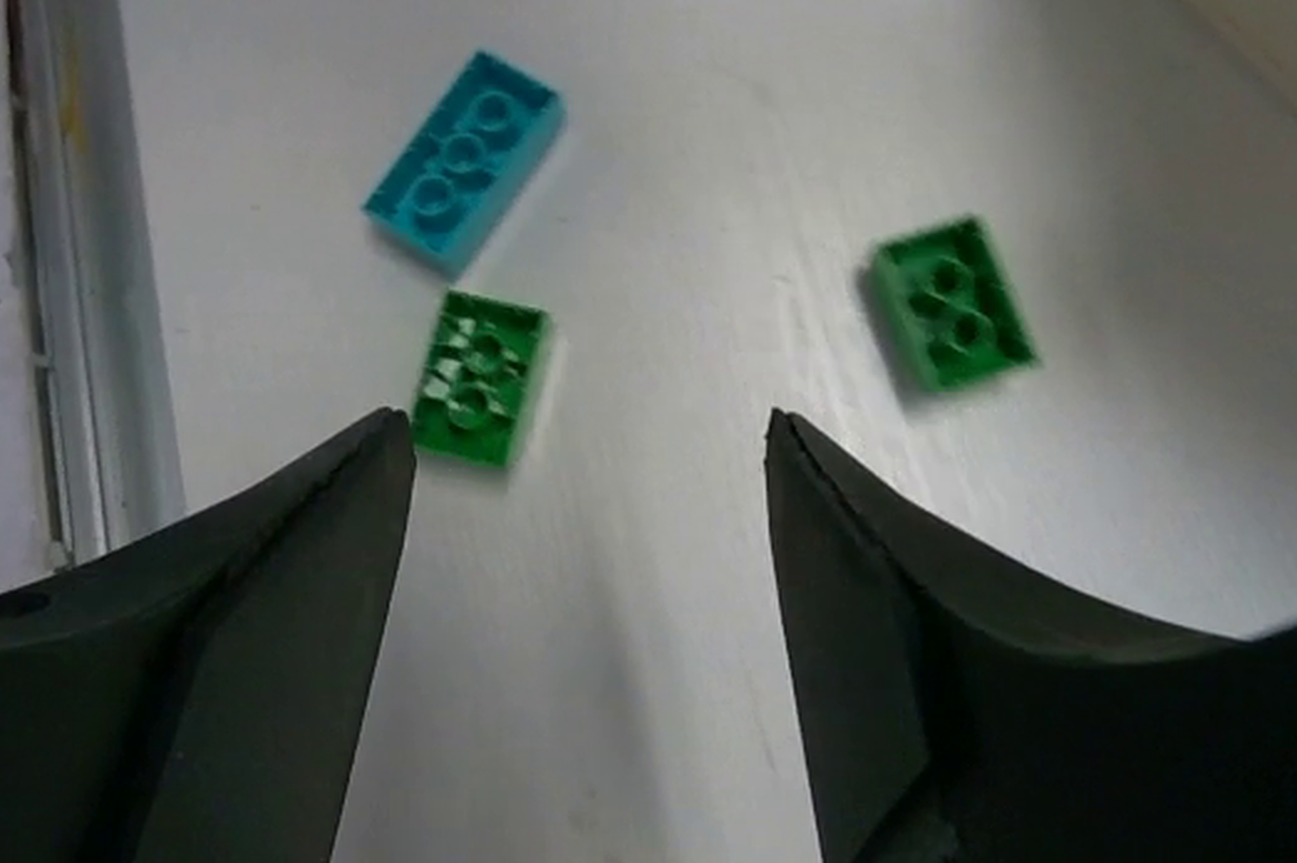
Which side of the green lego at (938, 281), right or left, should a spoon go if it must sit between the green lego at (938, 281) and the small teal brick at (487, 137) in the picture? Left
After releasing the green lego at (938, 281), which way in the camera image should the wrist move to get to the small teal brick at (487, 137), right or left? Left
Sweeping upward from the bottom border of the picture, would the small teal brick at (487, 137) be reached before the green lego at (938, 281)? No
